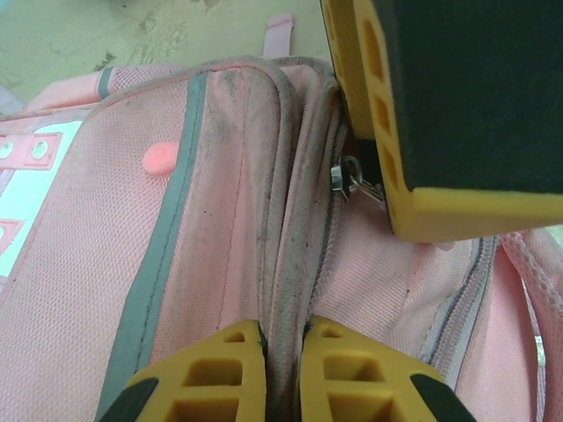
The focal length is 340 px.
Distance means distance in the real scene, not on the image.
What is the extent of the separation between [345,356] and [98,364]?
0.099 meters

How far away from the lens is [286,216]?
9.2 cm

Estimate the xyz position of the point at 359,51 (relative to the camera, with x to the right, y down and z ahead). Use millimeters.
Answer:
(22, -42, 91)

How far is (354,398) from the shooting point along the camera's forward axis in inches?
2.31

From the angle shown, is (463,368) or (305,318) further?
(463,368)

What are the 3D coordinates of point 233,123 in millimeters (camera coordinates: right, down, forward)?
(-17, -32, 129)

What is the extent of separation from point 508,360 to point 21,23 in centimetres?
66.3

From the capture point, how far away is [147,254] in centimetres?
13.1

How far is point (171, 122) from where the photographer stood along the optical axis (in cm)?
14.7

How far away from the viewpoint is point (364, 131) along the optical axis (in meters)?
0.103

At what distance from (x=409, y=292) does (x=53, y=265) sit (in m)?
0.146

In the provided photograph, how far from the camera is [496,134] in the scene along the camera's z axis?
5.0 cm

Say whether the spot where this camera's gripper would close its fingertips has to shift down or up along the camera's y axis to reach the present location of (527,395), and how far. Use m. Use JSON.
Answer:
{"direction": "down", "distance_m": 0.039}

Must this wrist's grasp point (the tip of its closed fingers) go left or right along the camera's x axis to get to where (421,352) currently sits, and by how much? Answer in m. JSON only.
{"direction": "right", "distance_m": 0.050}

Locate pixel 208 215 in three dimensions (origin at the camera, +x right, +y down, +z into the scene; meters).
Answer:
(-0.025, 0.003, 0.126)

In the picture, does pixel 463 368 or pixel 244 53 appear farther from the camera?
pixel 244 53

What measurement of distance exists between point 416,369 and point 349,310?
0.040m

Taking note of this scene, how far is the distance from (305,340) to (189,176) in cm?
8.0

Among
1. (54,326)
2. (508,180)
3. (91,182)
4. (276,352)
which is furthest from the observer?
(91,182)

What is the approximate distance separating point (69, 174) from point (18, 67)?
38.7 centimetres

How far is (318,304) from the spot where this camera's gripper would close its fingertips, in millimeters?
14

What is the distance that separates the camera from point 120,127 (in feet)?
0.535

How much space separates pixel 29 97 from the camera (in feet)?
1.300

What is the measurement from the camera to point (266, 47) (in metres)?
0.327

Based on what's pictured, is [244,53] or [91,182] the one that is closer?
[91,182]

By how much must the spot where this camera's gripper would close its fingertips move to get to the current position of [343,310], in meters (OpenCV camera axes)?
(0.019, -0.004, 0.009)

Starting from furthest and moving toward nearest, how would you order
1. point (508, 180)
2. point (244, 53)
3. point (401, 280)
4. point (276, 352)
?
point (244, 53) → point (401, 280) → point (276, 352) → point (508, 180)
